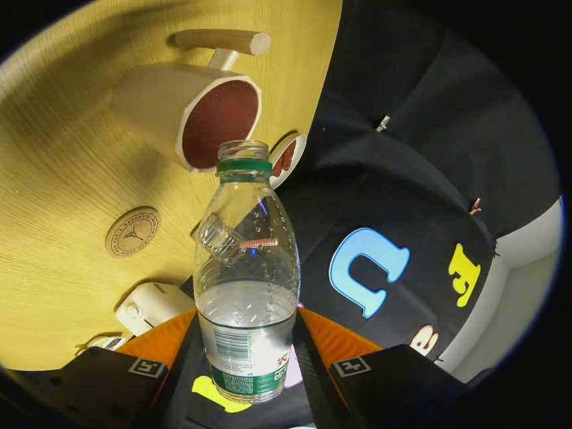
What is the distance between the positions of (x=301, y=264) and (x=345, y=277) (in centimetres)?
16.8

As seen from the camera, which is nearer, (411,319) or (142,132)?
(142,132)

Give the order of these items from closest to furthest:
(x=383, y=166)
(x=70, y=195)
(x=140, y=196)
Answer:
(x=70, y=195) → (x=140, y=196) → (x=383, y=166)

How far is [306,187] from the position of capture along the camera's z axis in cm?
84.6

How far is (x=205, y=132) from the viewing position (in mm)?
164

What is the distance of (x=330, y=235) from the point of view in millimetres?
772

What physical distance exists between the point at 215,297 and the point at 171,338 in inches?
1.55

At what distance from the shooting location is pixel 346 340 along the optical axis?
9.4 centimetres

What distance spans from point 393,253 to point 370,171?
0.431 m

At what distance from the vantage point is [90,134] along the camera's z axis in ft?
0.355

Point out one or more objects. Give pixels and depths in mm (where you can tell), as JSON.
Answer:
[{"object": "cream cup", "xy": [192, 115]}, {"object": "wooden table", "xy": [40, 194]}, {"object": "round wooden coaster", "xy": [132, 231], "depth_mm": 220}, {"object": "small round dish", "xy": [286, 158]}, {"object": "clear plastic bottle", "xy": [247, 266]}]

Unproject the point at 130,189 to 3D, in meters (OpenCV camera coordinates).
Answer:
(-0.164, -0.034, 0.186)

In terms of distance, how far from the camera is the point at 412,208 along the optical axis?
893 millimetres

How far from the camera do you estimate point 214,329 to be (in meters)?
0.094

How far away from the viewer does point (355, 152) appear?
969 millimetres

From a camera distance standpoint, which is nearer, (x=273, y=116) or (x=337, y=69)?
(x=273, y=116)

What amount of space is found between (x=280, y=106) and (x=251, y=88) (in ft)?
1.132

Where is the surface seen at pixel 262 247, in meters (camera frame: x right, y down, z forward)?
(-0.010, 0.018, 0.098)
